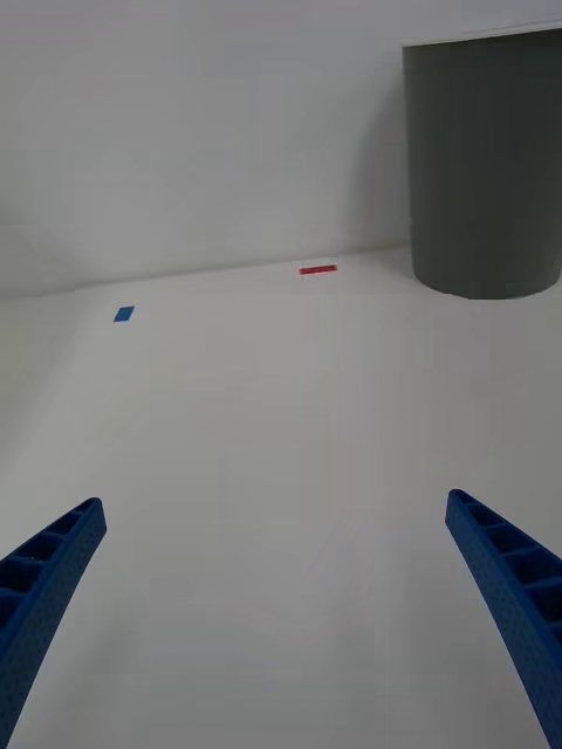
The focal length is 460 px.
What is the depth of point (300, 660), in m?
0.22
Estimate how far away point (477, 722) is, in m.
0.19
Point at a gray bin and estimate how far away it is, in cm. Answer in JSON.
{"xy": [485, 165], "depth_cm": 40.1}
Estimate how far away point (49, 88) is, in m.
0.50
